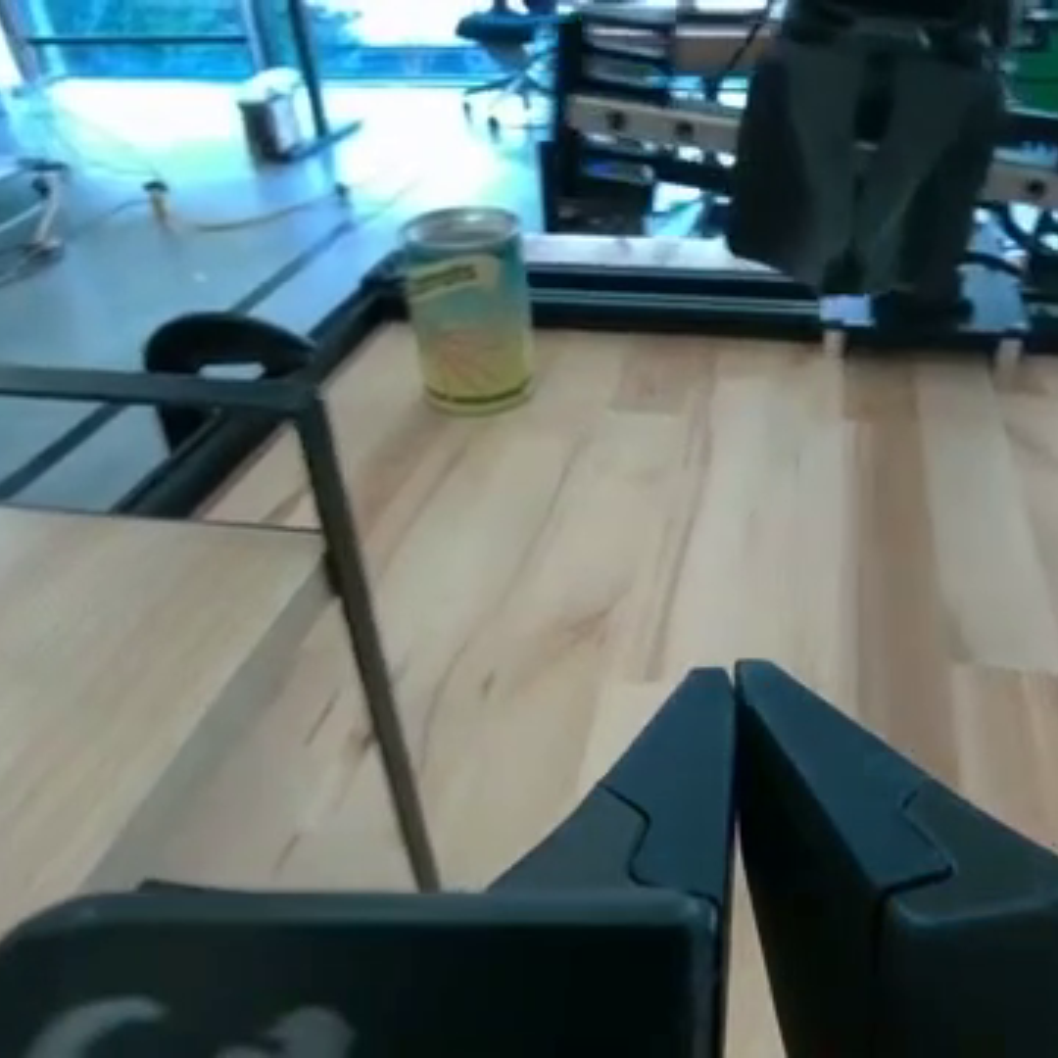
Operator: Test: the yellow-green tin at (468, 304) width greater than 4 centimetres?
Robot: yes
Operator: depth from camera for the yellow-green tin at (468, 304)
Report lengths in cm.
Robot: The yellow-green tin at (468, 304) sits about 51.5 centimetres away.
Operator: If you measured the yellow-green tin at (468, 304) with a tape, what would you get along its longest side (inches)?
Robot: Best guess, 4.4 inches.
